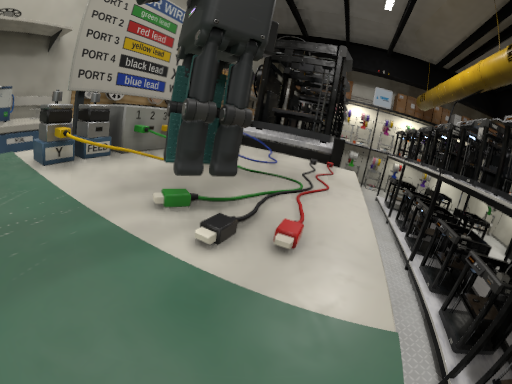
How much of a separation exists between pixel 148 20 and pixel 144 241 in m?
0.545

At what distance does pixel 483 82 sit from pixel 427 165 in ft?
3.933

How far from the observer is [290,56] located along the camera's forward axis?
3.087ft

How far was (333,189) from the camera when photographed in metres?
0.368

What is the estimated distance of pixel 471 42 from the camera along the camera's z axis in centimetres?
189.0

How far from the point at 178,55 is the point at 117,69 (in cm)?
33.8

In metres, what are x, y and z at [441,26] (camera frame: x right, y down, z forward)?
(2.752, -2.455, 2.084)

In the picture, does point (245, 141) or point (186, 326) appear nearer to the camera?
point (186, 326)

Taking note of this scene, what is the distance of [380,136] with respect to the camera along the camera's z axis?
15.921ft

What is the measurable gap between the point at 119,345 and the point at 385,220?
3538 mm

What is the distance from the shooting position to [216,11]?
126 millimetres

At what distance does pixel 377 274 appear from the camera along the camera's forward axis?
0.463ft

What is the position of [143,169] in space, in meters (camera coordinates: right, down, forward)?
(-0.151, -0.030, 0.290)

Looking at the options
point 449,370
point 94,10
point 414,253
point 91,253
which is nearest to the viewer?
point 91,253

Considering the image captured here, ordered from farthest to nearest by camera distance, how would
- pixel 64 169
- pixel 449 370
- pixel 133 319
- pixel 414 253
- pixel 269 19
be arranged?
pixel 414 253
pixel 449 370
pixel 64 169
pixel 269 19
pixel 133 319

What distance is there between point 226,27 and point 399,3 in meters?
3.713

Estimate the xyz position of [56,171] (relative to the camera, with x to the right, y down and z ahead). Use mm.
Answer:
(-246, -25, 216)

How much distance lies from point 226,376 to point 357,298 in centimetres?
8.6

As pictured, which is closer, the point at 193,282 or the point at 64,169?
the point at 193,282

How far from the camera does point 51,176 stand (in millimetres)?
198

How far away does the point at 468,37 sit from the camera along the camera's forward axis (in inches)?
75.64

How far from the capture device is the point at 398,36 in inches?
111.88

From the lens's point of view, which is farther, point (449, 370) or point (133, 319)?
point (449, 370)
